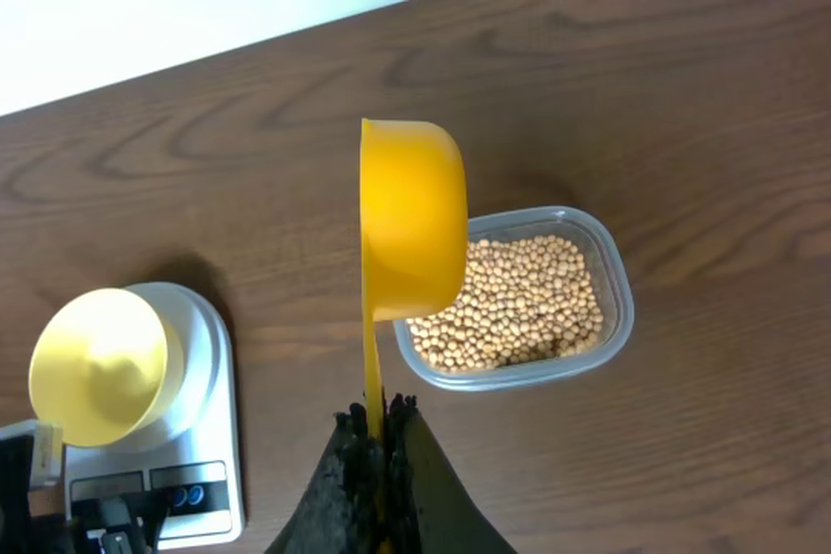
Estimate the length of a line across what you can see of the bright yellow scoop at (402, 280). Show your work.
Real size ~ 2.3 cm
Edge pixels: (362, 280), (462, 280)
Size in pixels = 462 - 362 = 100 px
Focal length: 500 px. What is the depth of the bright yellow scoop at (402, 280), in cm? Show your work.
Depth = focal length * real size / size in pixels = 500 * 2.3 / 100 = 11.5 cm
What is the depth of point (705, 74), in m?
0.445
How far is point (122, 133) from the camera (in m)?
0.545
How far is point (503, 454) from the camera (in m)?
0.383
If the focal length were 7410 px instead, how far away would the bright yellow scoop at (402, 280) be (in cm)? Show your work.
Depth = focal length * real size / size in pixels = 7410 * 2.3 / 100 = 170.4 cm
